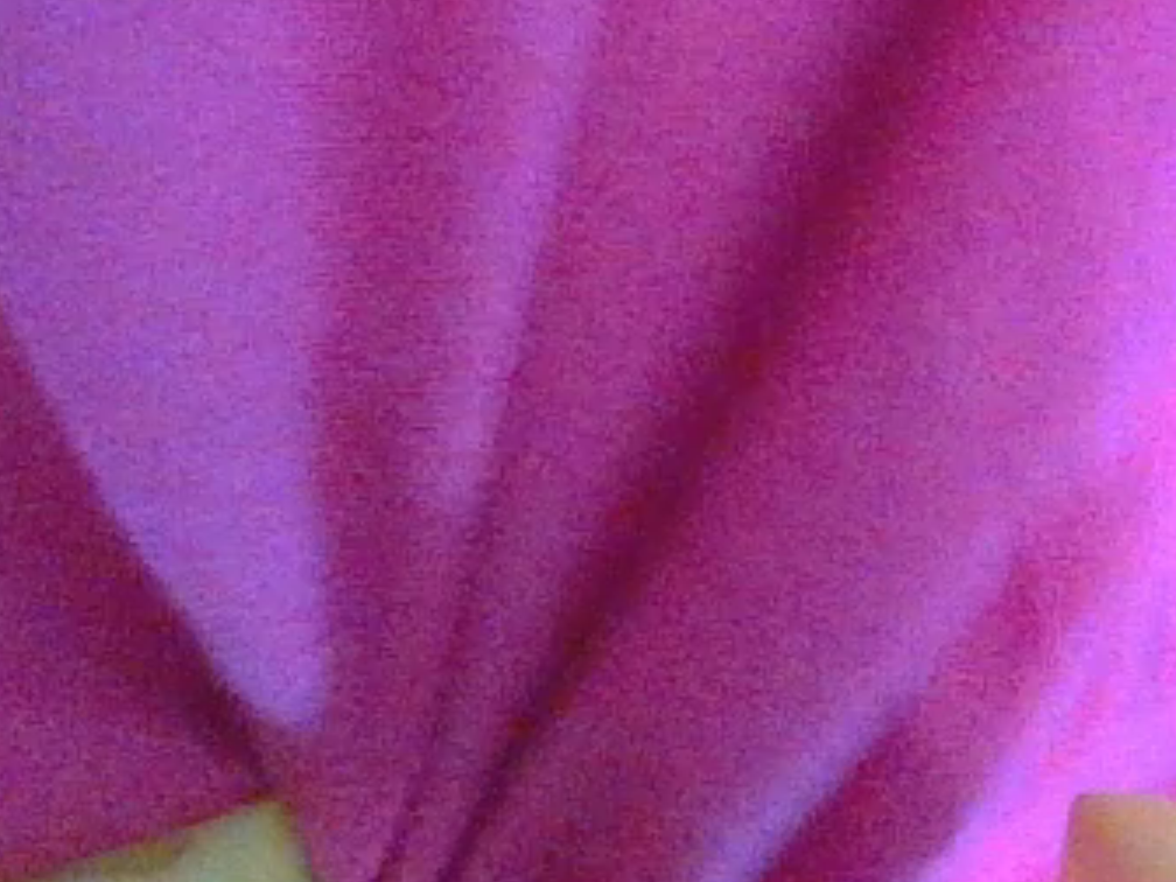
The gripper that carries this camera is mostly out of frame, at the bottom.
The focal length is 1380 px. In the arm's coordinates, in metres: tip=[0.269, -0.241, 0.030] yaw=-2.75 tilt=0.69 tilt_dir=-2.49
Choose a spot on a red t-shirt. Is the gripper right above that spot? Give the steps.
Red t-shirt: pixel (628, 211)
Going straight down, the gripper lands at: (649, 845)
Gap right in the picture ≈ 0.004 m
Gap up in the picture ≈ 0.044 m
Picture right, in the arm's axes = (cos(yaw), sin(yaw)) = (cos(-2.75), sin(-2.75)) = (-0.924, -0.382)
Picture up, in the arm's axes = (-sin(yaw), cos(yaw)) = (0.382, -0.924)
Move = gap right × picture right + gap up × picture up = 0.004 × (-0.924, -0.382) + 0.044 × (0.382, -0.924) = (0.013, -0.042) m
Goal = tip + move = (0.269, -0.241) + (0.013, -0.042) = (0.282, -0.283) m
Distance to move = √(0.013² + (-0.042)²) = 0.044 m
Lined up (within 0.02 m)? 0.044 ≥ 0.02, so no
